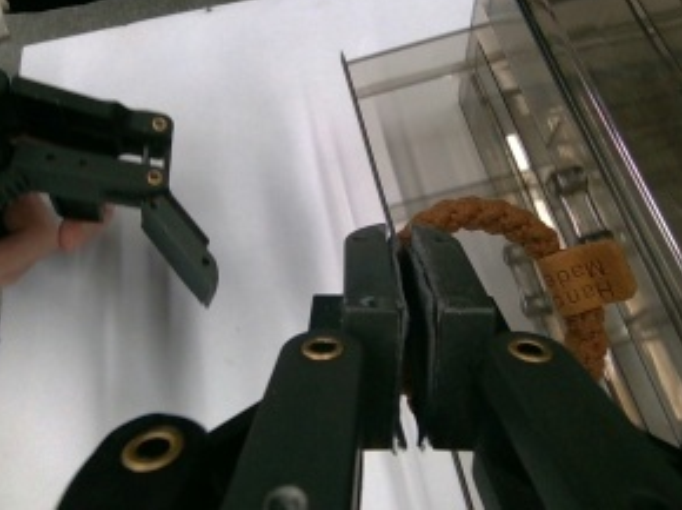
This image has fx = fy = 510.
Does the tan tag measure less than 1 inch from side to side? Yes
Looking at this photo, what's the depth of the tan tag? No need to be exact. 4 inches
